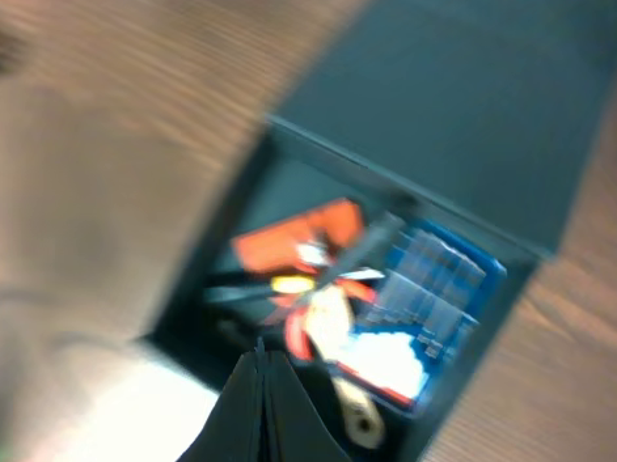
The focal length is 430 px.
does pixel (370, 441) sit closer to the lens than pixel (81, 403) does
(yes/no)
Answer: yes
